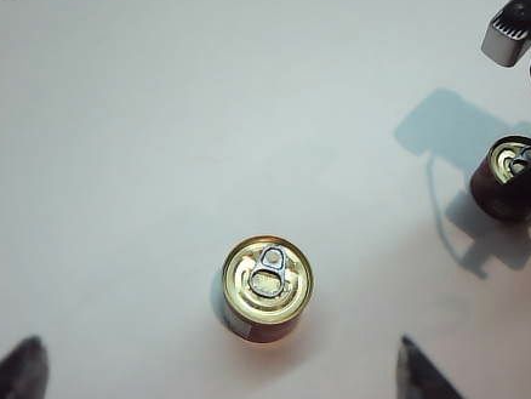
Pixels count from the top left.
[request] Tell me whether the jaws would still fall short of the pull-tab at (268, 275) once pushed 16 inches along their axis.
[reply] Nope
[request] Where does the pull-tab at (268, 275) sit laterally compared with the fingertips?
[reply] 0.2 inches to the right
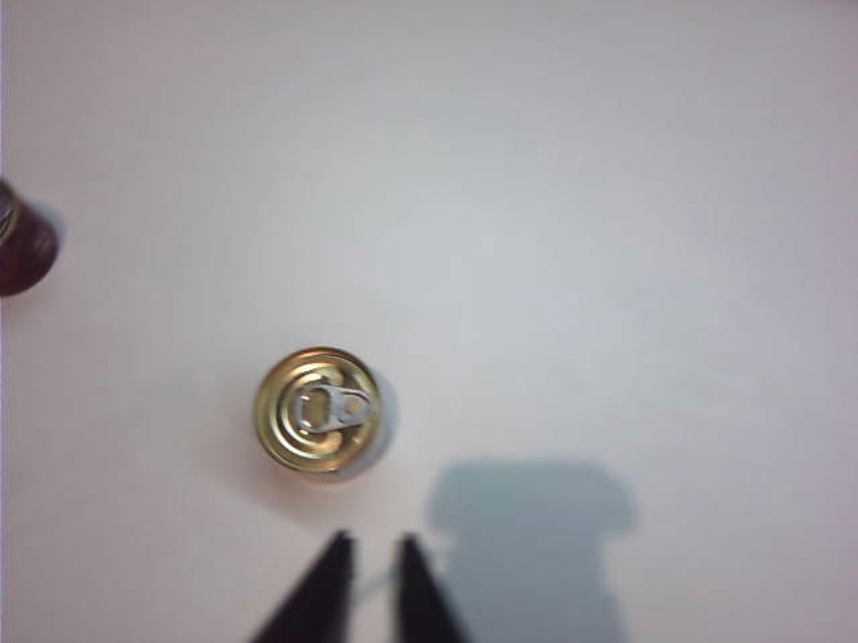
[request] Tell me whether the jaws would still fall short of the pull-tab once pushed 3 inches along their axis.
[reply] Yep
[request] Where does the pull-tab sit laterally compared with the fingertips?
[reply] 1.2 inches to the left
